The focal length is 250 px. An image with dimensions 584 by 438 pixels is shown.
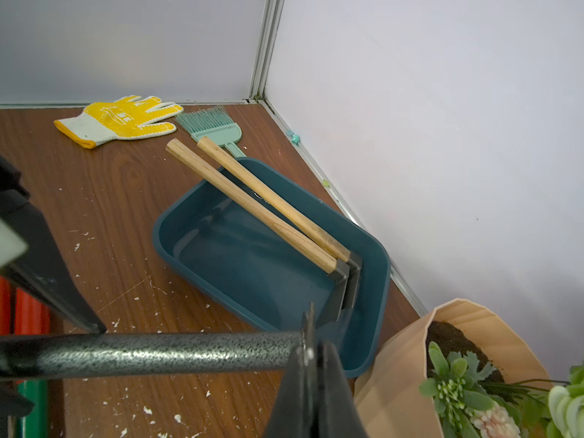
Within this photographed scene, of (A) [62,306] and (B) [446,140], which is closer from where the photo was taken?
(A) [62,306]

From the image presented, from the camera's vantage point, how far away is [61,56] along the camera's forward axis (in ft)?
1.605

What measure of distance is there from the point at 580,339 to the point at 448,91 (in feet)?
1.280

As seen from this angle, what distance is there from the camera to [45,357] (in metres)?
0.149

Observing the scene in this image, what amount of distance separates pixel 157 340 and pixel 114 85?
0.607 metres

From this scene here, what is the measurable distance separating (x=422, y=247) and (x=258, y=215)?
335 mm

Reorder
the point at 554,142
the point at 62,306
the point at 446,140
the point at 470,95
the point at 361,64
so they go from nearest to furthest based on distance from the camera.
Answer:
the point at 62,306 → the point at 554,142 → the point at 470,95 → the point at 446,140 → the point at 361,64

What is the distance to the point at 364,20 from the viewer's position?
0.466 meters

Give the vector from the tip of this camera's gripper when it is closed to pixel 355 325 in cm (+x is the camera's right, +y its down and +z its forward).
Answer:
(10.4, 12.4, 33.5)

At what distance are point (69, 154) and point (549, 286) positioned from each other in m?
0.811

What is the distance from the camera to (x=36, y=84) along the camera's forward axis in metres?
0.498

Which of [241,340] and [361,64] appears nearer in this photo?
[241,340]

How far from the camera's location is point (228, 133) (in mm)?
646

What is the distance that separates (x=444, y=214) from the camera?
17.12 inches

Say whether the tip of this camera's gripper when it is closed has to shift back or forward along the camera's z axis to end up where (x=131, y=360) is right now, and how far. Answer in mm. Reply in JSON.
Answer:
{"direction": "forward", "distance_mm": 63}

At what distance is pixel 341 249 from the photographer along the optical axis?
47.3 cm

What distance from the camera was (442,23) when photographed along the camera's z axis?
0.369 m

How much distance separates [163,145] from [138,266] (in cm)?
28.1

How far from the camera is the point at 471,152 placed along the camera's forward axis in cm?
37.9

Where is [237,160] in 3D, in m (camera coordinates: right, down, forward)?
(-0.106, -0.110, 0.497)

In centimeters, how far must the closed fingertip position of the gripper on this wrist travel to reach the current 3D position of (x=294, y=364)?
2.0

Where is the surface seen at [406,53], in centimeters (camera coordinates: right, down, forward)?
(20.1, -27.0, 42.2)

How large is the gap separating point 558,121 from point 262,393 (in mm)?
507

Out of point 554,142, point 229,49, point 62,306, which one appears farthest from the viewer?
point 229,49

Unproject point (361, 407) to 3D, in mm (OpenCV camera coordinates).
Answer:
(96, 241, 330)

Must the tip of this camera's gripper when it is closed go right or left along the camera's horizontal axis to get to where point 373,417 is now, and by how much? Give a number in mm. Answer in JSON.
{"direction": "right", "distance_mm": 92}

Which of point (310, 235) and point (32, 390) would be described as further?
point (310, 235)
